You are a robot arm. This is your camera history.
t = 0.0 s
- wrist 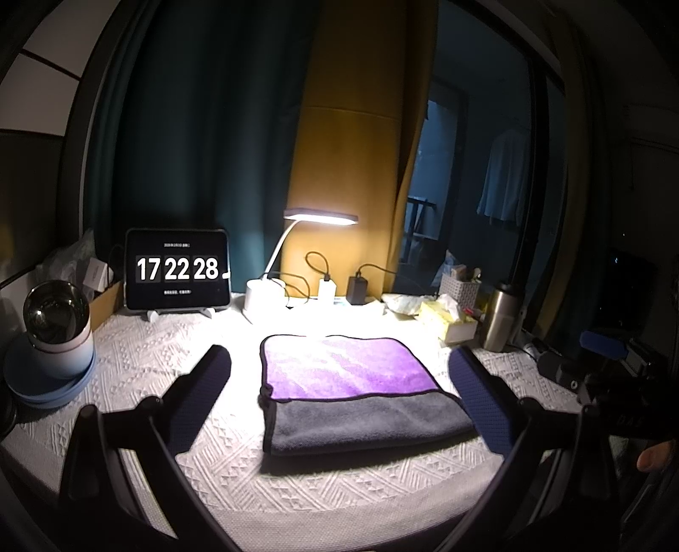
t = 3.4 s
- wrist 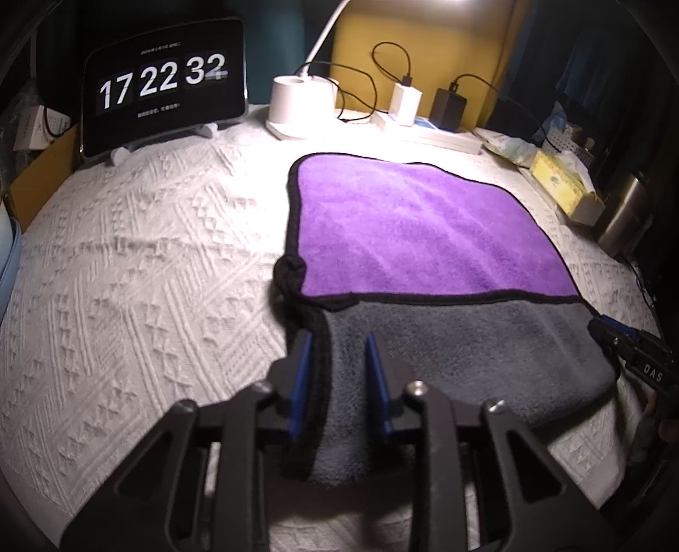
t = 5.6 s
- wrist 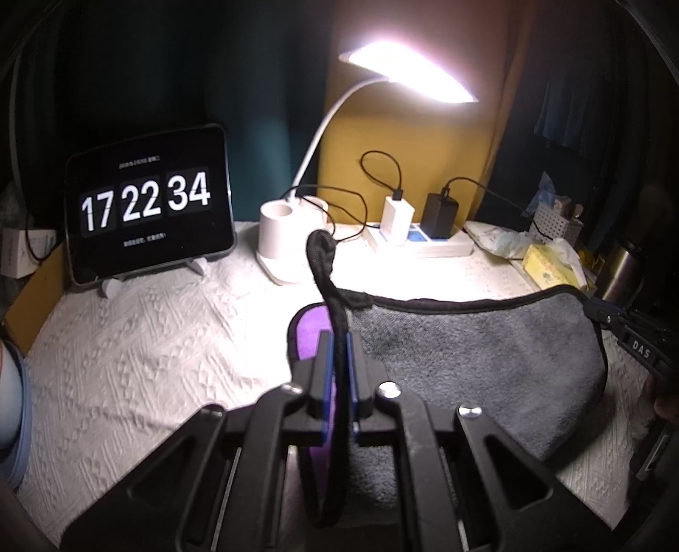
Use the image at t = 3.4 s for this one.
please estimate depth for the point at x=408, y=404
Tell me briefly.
I'd say 7.3 cm.
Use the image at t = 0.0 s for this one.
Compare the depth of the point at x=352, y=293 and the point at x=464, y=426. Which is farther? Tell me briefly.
I think the point at x=352, y=293.
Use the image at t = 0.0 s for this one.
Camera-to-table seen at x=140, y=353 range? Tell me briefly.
It's about 34.0 cm away.
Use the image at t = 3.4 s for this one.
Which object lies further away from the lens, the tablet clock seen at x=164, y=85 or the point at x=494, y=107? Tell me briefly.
The point at x=494, y=107 is the farther one.
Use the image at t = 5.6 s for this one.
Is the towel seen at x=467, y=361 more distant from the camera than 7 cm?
yes
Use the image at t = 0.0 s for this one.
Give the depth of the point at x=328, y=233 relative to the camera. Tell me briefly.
It's about 64.5 cm away.
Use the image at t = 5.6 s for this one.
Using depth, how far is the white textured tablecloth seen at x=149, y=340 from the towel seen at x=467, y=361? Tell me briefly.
It comes to 28.3 cm.
